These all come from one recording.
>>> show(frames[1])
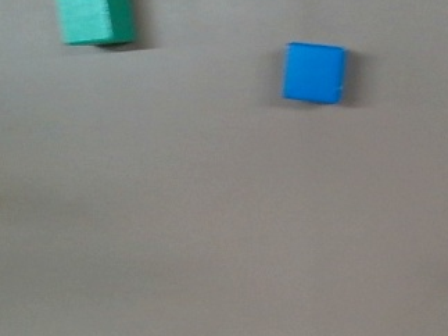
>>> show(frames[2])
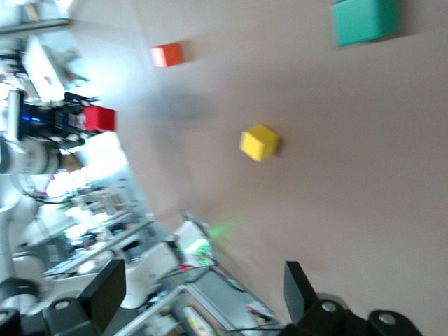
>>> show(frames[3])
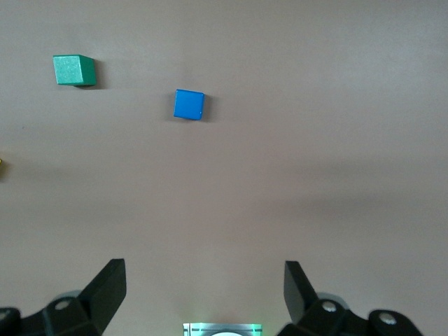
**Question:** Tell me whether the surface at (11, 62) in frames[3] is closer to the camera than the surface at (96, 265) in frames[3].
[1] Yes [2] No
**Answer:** [1] Yes

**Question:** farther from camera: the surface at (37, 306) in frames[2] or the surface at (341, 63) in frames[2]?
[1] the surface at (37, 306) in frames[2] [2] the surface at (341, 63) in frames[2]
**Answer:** [1] the surface at (37, 306) in frames[2]

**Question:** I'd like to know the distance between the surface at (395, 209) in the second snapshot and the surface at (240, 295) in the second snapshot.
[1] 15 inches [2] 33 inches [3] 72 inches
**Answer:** [2] 33 inches

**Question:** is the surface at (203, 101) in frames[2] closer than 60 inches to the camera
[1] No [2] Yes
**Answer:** [2] Yes

